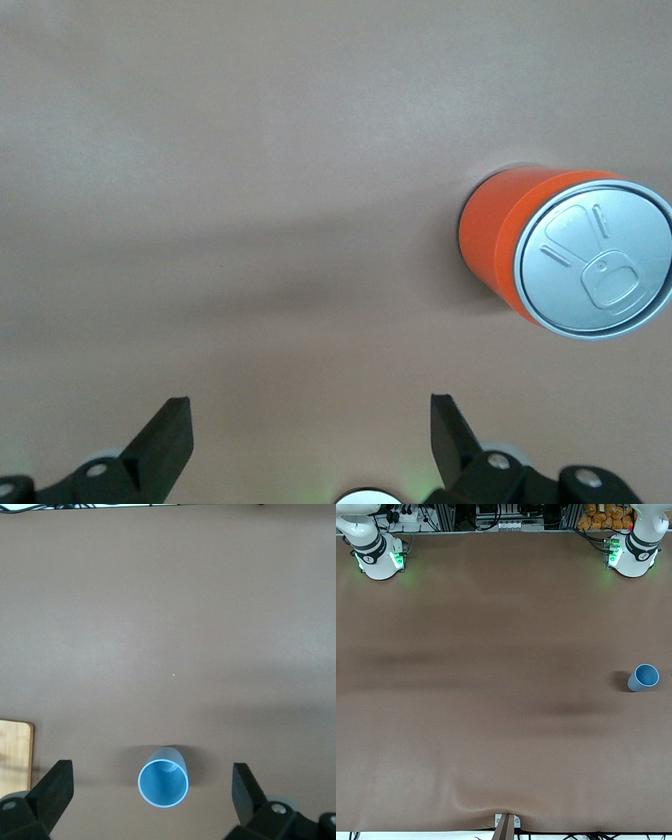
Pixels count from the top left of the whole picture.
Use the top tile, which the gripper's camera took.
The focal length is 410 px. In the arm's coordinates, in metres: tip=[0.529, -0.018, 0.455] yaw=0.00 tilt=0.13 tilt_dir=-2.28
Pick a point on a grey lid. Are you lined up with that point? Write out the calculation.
Grey lid: pixel (556, 259)
Going straight down, the gripper lands at: (353, 229)
Gap right in the picture ≈ 0.207 m
Gap up in the picture ≈ 0.002 m
Picture right, in the arm's axes = (cos(yaw), sin(yaw)) = (cos(0.00), sin(0.00)) = (1.000, 0.000)
Picture up, in the arm's axes = (-sin(yaw), cos(yaw)) = (0.000, 1.000)
Move = gap right · picture right + gap up · picture up = 0.207 · (1.000, 0.000) + 0.002 · (0.000, 1.000) = (0.207, 0.002) m
Target = tip + move = (0.529, -0.018) + (0.207, 0.002) = (0.736, -0.016) m
Distance to move = √(0.207² + 0.002²) = 0.207 m
Lined up (within 0.02 m)? 0.207 ≥ 0.02, so no
